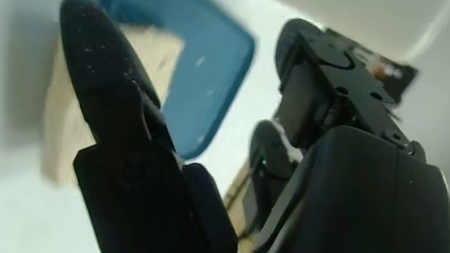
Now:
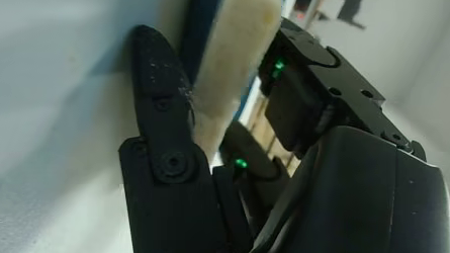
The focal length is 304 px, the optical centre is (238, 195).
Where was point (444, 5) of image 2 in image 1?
out of view
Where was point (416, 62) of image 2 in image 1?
[448, 161]
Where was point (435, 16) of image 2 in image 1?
out of view
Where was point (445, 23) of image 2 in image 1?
out of view
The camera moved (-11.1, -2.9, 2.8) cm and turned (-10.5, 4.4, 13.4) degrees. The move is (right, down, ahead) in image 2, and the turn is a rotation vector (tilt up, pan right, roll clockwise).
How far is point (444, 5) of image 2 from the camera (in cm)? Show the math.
In image 1: out of view, so can't triangulate
Estimated depth ≈ 341.2 cm
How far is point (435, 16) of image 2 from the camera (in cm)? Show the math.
In image 1: out of view, so can't triangulate
Estimated depth ≈ 346.5 cm
